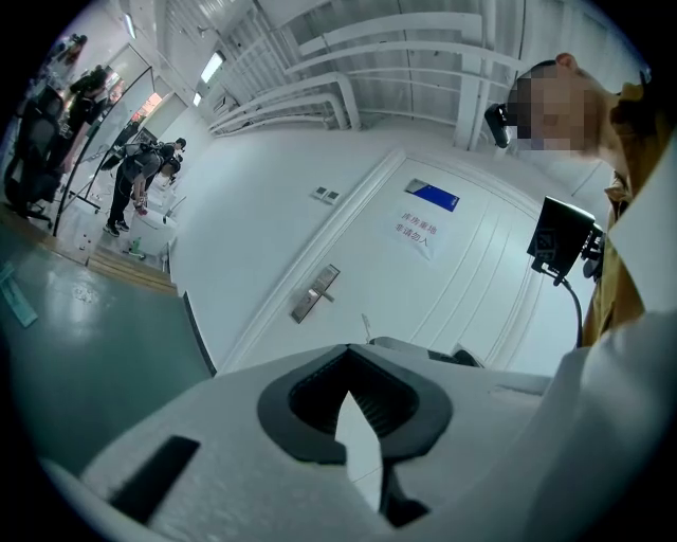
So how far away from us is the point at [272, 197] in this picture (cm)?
111.5
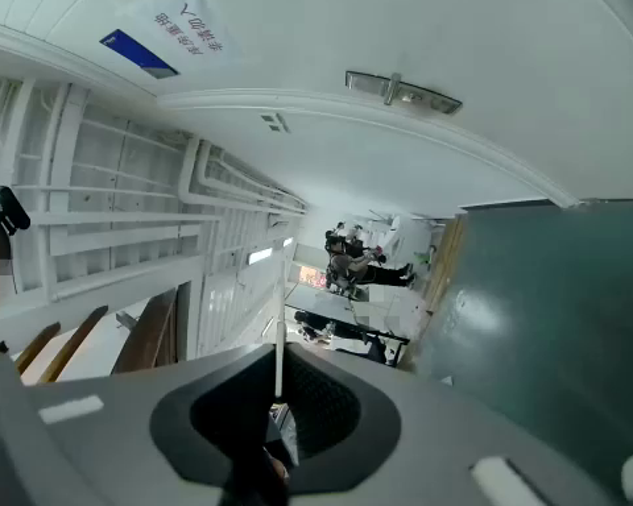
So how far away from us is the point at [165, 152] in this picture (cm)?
119.8
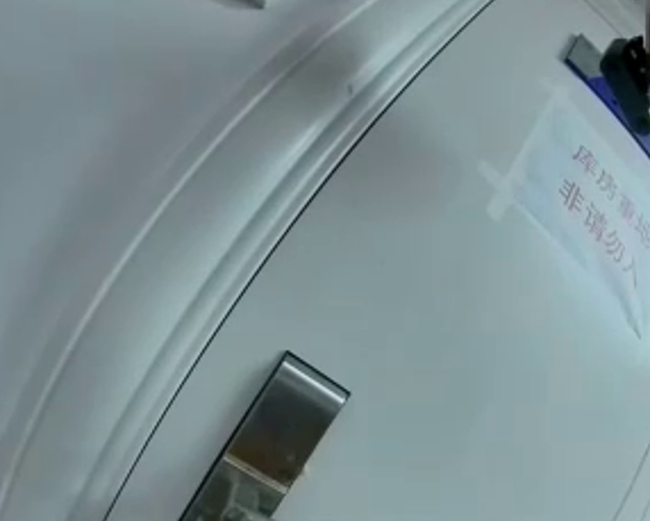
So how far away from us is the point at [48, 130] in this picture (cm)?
30.3
